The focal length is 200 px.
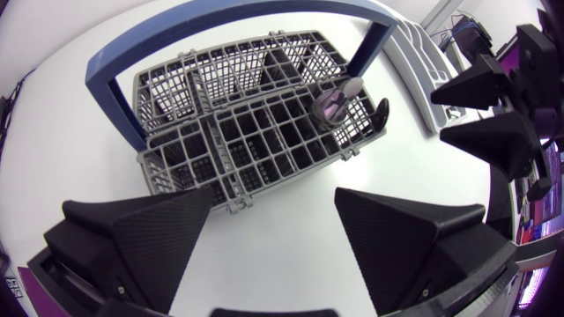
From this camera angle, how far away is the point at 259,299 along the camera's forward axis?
20.7cm

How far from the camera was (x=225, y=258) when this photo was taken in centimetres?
22.0

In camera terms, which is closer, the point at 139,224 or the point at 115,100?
the point at 139,224

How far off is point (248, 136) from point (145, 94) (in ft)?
0.342

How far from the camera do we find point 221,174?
0.470 ft

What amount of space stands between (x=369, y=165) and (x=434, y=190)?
196mm

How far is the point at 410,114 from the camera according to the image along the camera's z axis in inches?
14.38

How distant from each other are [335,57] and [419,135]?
29.6 cm

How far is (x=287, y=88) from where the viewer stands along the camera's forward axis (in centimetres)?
17.4

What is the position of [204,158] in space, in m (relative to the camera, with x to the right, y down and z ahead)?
(-0.053, 0.011, 0.147)

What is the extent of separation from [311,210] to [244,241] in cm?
10.0

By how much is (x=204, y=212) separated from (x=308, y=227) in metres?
0.193

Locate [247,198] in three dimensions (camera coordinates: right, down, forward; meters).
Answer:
(-0.019, 0.039, 0.136)

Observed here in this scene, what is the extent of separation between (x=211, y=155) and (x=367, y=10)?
14.6 centimetres

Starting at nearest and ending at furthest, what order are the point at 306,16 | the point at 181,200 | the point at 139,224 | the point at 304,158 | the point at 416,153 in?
1. the point at 139,224
2. the point at 181,200
3. the point at 304,158
4. the point at 416,153
5. the point at 306,16

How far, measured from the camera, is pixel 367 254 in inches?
2.76

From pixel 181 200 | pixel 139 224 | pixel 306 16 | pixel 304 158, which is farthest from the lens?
pixel 306 16

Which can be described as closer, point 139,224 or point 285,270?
point 139,224

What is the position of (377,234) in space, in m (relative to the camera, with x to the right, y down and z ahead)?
(0.041, 0.036, 0.065)

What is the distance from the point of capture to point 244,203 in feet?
0.443

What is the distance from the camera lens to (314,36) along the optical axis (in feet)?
0.693

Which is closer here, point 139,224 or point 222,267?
point 139,224

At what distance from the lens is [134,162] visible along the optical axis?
237mm
